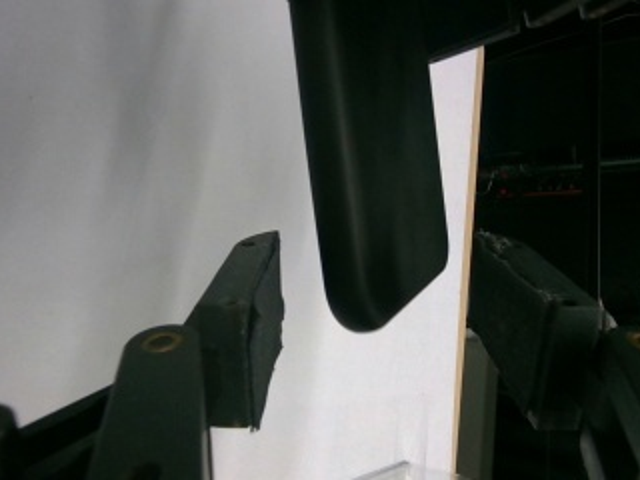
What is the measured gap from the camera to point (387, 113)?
11.2 centimetres

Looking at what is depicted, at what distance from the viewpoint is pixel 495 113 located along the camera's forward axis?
1558mm

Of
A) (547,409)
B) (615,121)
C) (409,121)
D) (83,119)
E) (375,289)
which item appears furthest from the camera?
(615,121)

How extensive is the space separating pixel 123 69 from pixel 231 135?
0.053 m

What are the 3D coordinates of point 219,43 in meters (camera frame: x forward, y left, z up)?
(0.196, 0.045, 0.088)

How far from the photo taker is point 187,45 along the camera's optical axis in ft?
0.599

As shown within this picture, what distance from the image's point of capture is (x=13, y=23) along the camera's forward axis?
0.434ft

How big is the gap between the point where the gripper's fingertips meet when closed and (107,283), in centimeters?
9.8

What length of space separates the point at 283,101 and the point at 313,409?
0.563 feet

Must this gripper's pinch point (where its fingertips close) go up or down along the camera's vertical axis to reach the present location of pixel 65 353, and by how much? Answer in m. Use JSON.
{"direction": "down", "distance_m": 0.030}

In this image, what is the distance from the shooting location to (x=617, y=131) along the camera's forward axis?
1.415 meters

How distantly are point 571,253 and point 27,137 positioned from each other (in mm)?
1922

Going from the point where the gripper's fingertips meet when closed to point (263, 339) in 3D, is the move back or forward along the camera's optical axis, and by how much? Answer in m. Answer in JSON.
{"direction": "back", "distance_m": 0.032}

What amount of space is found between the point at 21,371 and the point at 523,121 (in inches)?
65.07

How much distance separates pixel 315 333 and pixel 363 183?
0.553 ft

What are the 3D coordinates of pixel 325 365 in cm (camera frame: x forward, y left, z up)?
(25.8, -0.3, -7.4)

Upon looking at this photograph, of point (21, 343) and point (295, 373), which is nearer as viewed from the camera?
point (21, 343)

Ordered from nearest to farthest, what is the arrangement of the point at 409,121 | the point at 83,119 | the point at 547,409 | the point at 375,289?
the point at 547,409 < the point at 375,289 < the point at 409,121 < the point at 83,119

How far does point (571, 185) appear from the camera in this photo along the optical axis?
178.4cm

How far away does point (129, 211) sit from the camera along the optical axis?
16.1cm

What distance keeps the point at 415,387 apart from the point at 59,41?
13.03 inches

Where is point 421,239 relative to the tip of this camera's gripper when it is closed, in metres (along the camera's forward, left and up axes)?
(0.016, -0.016, 0.007)

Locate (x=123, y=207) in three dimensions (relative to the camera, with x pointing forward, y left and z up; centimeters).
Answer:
(15.9, 7.1, 1.2)

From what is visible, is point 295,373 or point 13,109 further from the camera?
point 295,373

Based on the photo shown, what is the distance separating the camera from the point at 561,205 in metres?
1.784

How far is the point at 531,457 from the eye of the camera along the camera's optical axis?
159.5 centimetres

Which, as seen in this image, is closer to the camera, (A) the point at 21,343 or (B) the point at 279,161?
(A) the point at 21,343
